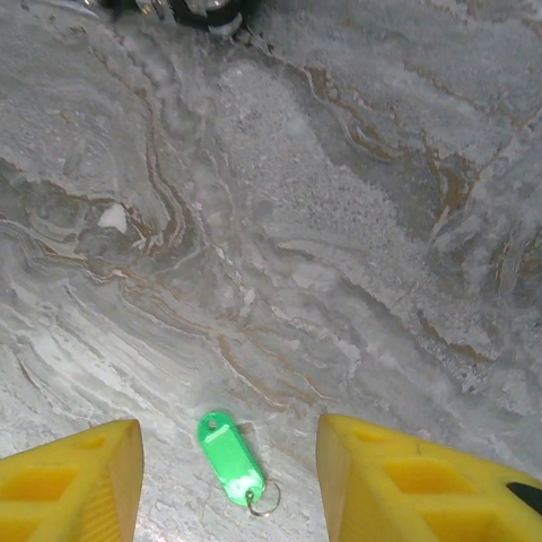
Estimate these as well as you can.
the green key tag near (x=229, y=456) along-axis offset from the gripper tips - 9.3 centimeters.
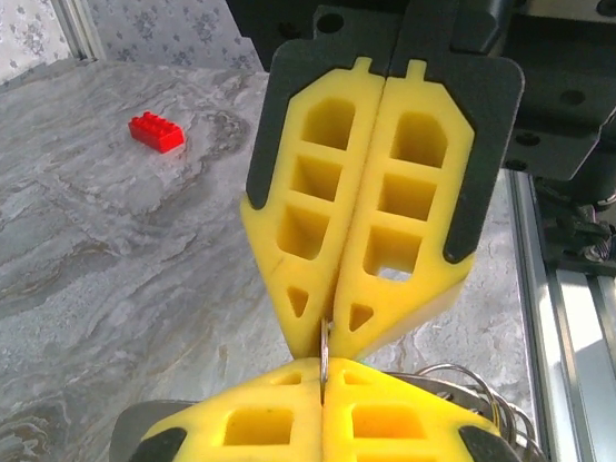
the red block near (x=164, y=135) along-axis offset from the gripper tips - 41.0 centimeters.
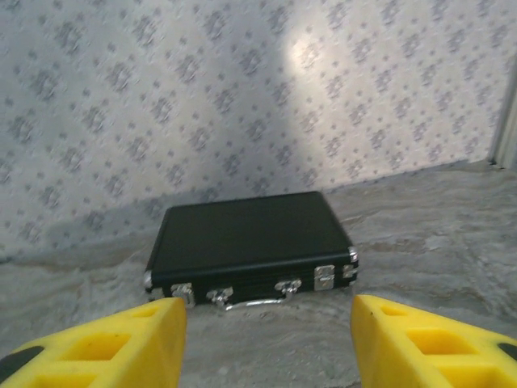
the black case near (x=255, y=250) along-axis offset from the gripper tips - 30.6 centimeters.
